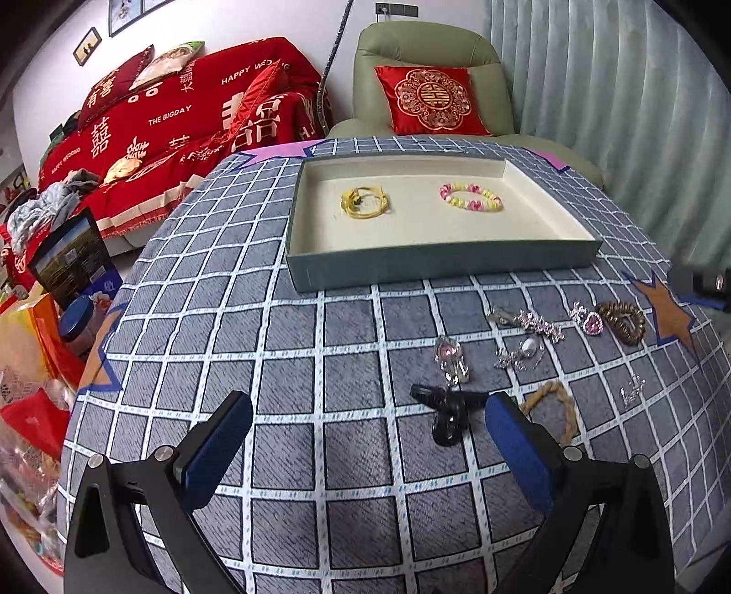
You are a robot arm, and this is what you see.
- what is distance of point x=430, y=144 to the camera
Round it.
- The depth is 45 centimetres.
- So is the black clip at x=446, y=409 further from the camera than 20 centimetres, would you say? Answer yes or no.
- no
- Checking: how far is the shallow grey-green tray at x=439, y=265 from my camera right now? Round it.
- 20 centimetres, roughly.
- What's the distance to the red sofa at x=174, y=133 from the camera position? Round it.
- Around 104 centimetres.
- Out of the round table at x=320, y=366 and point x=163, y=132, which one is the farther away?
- Point x=163, y=132.
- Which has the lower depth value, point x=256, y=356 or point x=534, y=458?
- Point x=534, y=458 is nearer the lens.
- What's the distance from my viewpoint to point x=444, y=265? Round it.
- 20 centimetres from the camera.
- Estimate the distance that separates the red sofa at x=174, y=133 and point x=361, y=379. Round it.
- It's about 173 centimetres.
